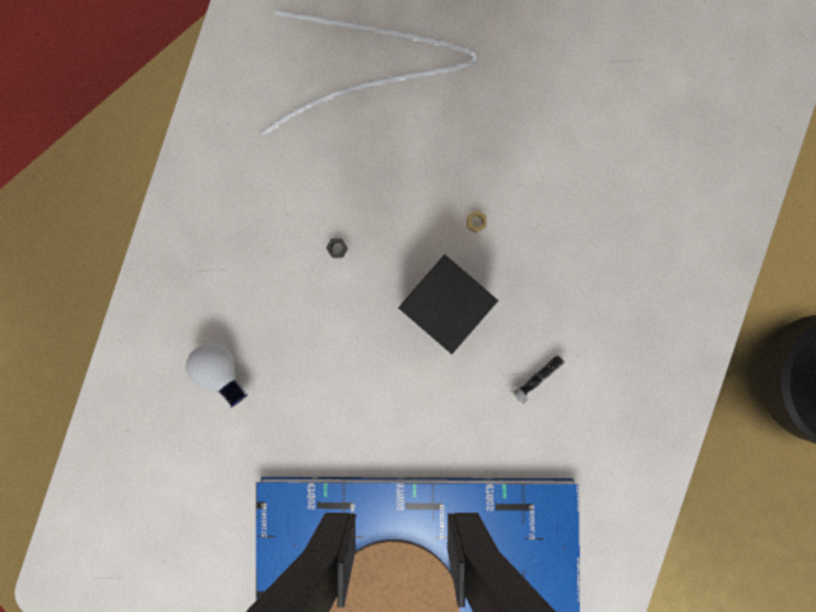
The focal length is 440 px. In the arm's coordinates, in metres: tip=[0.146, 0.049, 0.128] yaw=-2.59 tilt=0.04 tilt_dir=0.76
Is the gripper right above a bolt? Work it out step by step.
Bolt: at (537, 379)
Spot straight below the gripper: (410, 421)
Gap right in the picture ≈ 0.087 m
Gap up in the picture ≈ 0.031 m
Picture right, in the arm's axes = (cos(yaw), sin(yaw)) = (cos(-2.59), sin(-2.59)) = (-0.852, -0.524)
Picture up, in the arm's axes = (-sin(yaw), cos(yaw)) = (0.524, -0.852)
Move = gap right × picture right + gap up × picture up = 0.087 × (-0.852, -0.524) + 0.031 × (0.524, -0.852) = (-0.058, -0.072) m
Target = tip + move = (0.146, 0.049) + (-0.058, -0.072) = (0.088, -0.023) m
Distance to move = √((-0.058)² + (-0.072)²) = 0.092 m
Lined up (within 0.02 m)? 0.092 ≥ 0.02, so no
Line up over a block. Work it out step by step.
Block: at (448, 304)
Spot straight below the gripper: (410, 421)
Gap right in the picture ≈ 0.023 m
Gap up in the picture ≈ 0.082 m
Picture right, in the arm's axes = (cos(yaw), sin(yaw)) = (cos(-2.59), sin(-2.59)) = (-0.852, -0.524)
Picture up, in the arm's axes = (-sin(yaw), cos(yaw)) = (0.524, -0.852)
Move = gap right × picture right + gap up × picture up = 0.023 × (-0.852, -0.524) + 0.082 × (0.524, -0.852) = (0.023, -0.082) m
Target = tip + move = (0.146, 0.049) + (0.023, -0.082) = (0.169, -0.033) m
Distance to move = √(0.023² + (-0.082)²) = 0.085 m
Lined up before moving (within 0.02 m)? 0.085 ≥ 0.02, so no
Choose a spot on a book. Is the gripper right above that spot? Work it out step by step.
Book: at (418, 517)
Spot straight below the gripper: (410, 421)
Gap right in the picture ≈ 0.006 m
Gap up in the picture ≈ -0.062 m
Picture right, in the arm's axes = (cos(yaw), sin(yaw)) = (cos(-2.59), sin(-2.59)) = (-0.852, -0.524)
Picture up, in the arm's axes = (-sin(yaw), cos(yaw)) = (0.524, -0.852)
Move = gap right × picture right + gap up × picture up = 0.006 × (-0.852, -0.524) + (-0.062) × (0.524, -0.852) = (-0.038, 0.050) m
Target = tip + move = (0.146, 0.049) + (-0.038, 0.050) = (0.108, 0.099) m
Distance to move = √((-0.038)² + 0.050²) = 0.063 m
Lined up (within 0.02 m)? 0.063 ≥ 0.02, so no
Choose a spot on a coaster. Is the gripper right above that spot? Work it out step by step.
Coaster: at (398, 580)
Spot straight below the gripper: (410, 421)
Gap right in the picture ≈ -0.007 m
Gap up in the picture ≈ -0.104 m
Picture right, in the arm's axes = (cos(yaw), sin(yaw)) = (cos(-2.59), sin(-2.59)) = (-0.852, -0.524)
Picture up, in the arm's axes = (-sin(yaw), cos(yaw)) = (0.524, -0.852)
Move = gap right × picture right + gap up × picture up = -0.007 × (-0.852, -0.524) + (-0.104) × (0.524, -0.852) = (-0.049, 0.092) m
Target = tip + move = (0.146, 0.049) + (-0.049, 0.092) = (0.097, 0.141) m
Distance to move = √((-0.049)² + 0.092²) = 0.104 m
Lined up (within 0.02 m)? 0.104 ≥ 0.02, so no
